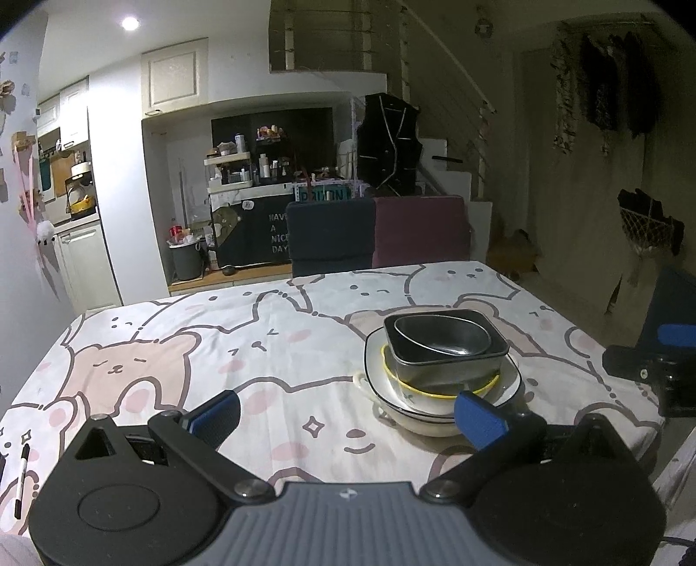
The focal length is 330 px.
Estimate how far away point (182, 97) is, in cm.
154.3
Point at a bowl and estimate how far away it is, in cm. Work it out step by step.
Location: (438, 333)
Opposite edges: (394, 325), (490, 343)
Size in the image = √((490 - 394)² + (343 - 325)²) = 98 px
Real size ≈ 11.7 cm
Depth = focal length · real size / size in the image = 330 · 11.7 / 98 = 39.4 cm
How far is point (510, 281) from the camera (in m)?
0.775
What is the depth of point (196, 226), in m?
2.328
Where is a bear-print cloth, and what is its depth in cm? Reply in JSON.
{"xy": [286, 345], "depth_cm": 57.0}
